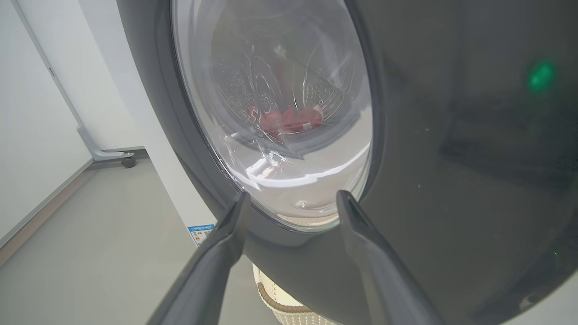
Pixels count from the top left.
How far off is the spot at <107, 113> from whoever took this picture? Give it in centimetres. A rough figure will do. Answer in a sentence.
The range from the camera to the spot at <107, 113> is 87 centimetres.
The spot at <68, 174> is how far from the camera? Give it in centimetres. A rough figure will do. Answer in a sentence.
From the lens, the spot at <68, 174> is about 83 centimetres away.
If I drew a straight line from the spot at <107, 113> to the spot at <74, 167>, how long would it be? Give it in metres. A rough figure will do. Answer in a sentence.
The distance of the spot at <107, 113> from the spot at <74, 167> is about 0.26 metres.
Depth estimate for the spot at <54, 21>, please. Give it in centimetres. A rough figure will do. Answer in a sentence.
Looking through the camera, the spot at <54, 21> is about 66 centimetres away.
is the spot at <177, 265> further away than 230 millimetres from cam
Yes
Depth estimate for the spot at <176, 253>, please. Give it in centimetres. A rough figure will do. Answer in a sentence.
The spot at <176, 253> is at a depth of 55 centimetres.
